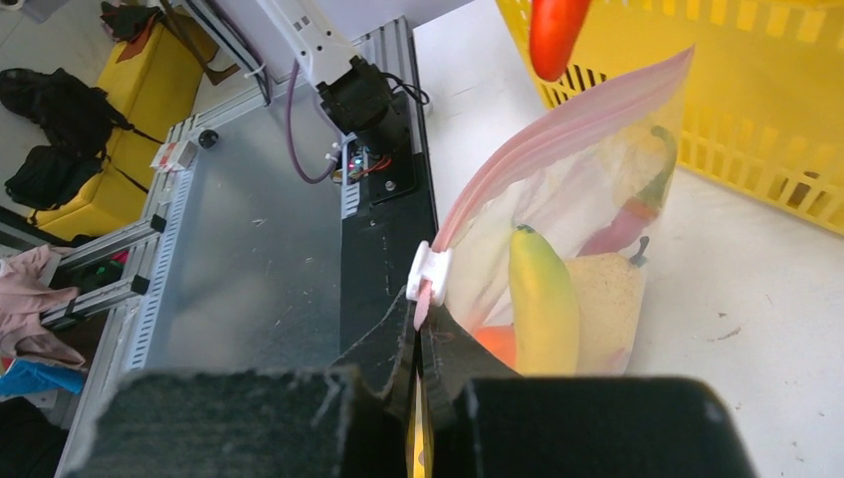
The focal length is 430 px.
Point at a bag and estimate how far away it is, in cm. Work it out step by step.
Pixel: (51, 176)
Endpoints: (28, 152), (72, 198)
Apparent span = √((72 − 28)² + (198 − 152)²) = 64 px
Physical span ≈ 31.6 cm
Distance = focal length × physical span ÷ apparent span = 430 × 31.6 ÷ 64 = 212.3 cm
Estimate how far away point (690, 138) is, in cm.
36.5
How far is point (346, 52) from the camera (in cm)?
49.7
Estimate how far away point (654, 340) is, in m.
0.36
